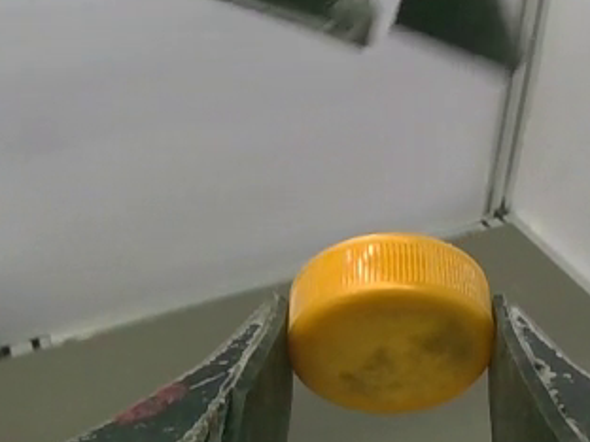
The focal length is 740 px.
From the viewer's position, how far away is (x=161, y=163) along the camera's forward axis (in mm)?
865

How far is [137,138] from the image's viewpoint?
83.8cm

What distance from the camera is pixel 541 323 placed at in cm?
86.7

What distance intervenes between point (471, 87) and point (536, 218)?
0.714ft

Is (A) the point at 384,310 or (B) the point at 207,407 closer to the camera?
(B) the point at 207,407

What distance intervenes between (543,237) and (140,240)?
54.2cm

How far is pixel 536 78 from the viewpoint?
0.972 meters

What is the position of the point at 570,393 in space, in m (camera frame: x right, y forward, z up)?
(0.036, 0.094, -0.023)

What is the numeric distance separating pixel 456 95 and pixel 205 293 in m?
0.416

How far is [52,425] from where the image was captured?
2.477 feet

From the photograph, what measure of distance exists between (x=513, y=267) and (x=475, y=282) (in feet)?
2.841

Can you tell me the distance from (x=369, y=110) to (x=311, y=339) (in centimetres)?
81.4

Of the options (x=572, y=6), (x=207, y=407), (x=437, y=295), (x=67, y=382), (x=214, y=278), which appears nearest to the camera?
(x=207, y=407)

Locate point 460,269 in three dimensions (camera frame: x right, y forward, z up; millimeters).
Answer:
(31, 135, -9)

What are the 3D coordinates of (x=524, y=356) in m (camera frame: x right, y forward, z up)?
(0.035, 0.110, -0.021)

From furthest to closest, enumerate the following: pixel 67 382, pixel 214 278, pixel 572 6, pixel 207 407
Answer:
pixel 214 278, pixel 572 6, pixel 67 382, pixel 207 407

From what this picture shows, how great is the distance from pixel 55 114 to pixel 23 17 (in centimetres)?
10.2

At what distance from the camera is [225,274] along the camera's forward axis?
98.6 cm

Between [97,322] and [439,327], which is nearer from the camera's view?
[439,327]

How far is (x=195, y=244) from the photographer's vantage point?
3.091ft

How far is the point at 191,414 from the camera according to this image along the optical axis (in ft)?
0.305

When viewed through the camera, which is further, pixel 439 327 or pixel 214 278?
pixel 214 278

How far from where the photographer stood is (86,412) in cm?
76.9
